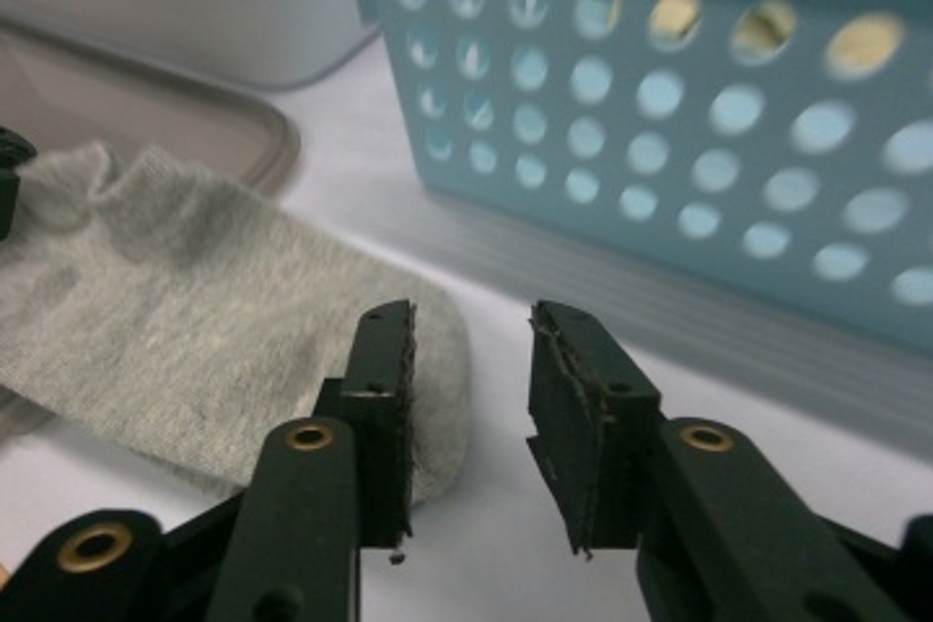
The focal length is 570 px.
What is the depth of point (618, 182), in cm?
14.1
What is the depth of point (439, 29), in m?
0.135
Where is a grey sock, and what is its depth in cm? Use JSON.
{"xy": [159, 307], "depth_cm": 16.1}
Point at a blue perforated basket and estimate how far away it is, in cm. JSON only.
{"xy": [729, 136], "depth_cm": 11.5}
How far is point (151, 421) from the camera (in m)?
0.140
